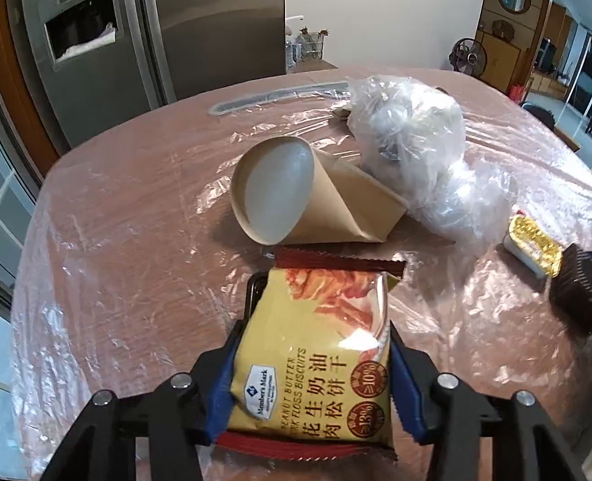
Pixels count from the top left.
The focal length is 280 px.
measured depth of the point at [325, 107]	25 cm
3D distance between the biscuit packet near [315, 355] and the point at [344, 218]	7 cm
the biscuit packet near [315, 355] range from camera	9 cm
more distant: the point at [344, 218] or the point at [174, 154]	the point at [174, 154]
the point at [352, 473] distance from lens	8 cm
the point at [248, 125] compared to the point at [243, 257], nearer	the point at [243, 257]
